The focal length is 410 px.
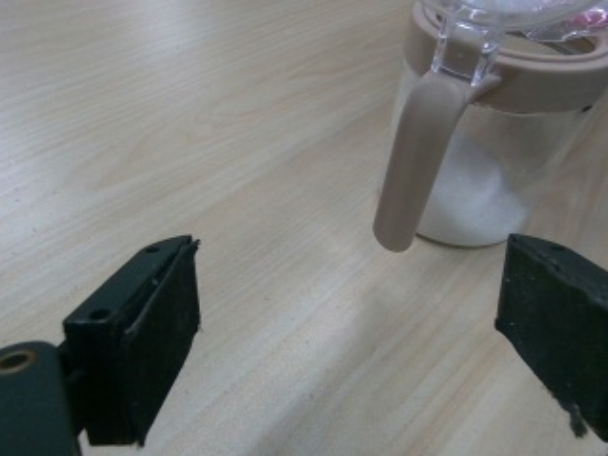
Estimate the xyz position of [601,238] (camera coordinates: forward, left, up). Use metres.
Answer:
(0.206, -0.153, -0.005)

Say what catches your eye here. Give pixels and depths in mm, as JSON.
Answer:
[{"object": "jar", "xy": [485, 162], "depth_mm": 163}]

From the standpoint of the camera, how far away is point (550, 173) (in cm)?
17.9

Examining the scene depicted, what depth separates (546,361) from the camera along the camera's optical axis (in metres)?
0.082

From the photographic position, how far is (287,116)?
27.1 cm

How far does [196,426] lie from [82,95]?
0.237m

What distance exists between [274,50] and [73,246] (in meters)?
0.226

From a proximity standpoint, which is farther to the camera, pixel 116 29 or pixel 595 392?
pixel 116 29

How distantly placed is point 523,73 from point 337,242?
10.5cm

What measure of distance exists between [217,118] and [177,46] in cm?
11.3

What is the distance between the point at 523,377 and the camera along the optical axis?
0.510 ft

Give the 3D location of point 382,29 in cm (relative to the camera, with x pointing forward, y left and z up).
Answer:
(37.5, -7.3, 18.2)

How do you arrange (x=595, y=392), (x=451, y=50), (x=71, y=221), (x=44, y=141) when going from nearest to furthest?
(x=595, y=392) < (x=451, y=50) < (x=71, y=221) < (x=44, y=141)

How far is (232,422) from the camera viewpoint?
0.468ft

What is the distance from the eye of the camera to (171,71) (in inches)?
12.10

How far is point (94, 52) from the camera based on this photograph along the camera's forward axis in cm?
32.3

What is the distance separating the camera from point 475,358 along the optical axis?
16.0cm

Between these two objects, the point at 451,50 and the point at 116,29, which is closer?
the point at 451,50
